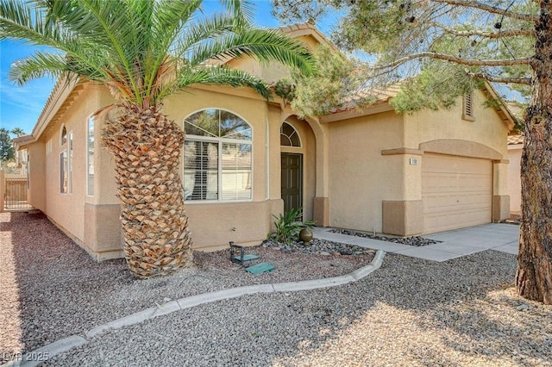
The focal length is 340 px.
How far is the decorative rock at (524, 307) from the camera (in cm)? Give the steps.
Edges: (516, 307), (532, 307)
Real size ≈ 23.3 cm
Size in the image = 532 - 516 = 16 px
Distance = focal length * real size / size in the image = 340 * 23.3 / 16 = 495.1 cm
